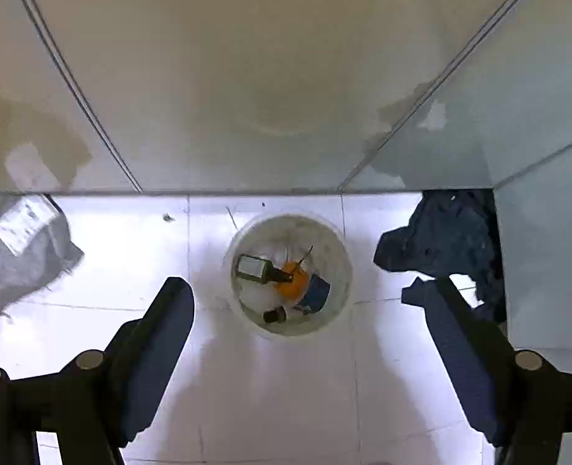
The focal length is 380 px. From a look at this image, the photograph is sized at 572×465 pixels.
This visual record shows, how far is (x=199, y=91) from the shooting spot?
1.004 feet

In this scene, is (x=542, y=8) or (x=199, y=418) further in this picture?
(x=199, y=418)

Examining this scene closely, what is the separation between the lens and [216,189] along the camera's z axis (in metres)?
0.602

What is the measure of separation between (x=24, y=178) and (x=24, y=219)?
75 millimetres

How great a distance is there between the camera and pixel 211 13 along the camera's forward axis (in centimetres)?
21.0

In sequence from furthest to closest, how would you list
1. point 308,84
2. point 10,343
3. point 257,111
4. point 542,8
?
point 10,343 → point 257,111 → point 308,84 → point 542,8

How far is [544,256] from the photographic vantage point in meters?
0.541

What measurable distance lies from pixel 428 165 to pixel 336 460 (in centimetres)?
52.6

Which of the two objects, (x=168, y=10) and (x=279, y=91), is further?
(x=279, y=91)

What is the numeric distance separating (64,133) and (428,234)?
24.14 inches

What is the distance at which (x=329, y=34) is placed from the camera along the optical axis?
0.787 feet

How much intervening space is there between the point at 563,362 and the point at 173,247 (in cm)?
68.5

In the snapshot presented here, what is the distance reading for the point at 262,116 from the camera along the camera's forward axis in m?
0.360

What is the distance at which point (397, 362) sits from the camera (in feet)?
2.102

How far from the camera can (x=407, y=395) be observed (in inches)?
24.83

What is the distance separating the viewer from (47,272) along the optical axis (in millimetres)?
543

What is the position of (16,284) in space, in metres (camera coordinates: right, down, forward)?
(-0.446, 0.100, 0.512)

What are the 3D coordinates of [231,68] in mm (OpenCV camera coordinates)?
(-44, -126, 275)

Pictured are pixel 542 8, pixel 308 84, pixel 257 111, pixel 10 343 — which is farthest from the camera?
pixel 10 343

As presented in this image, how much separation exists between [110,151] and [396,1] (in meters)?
0.359

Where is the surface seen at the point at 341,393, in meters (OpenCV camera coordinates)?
(0.092, 0.282, 0.616)

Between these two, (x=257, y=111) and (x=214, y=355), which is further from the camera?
(x=214, y=355)

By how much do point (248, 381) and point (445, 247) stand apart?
16.95 inches
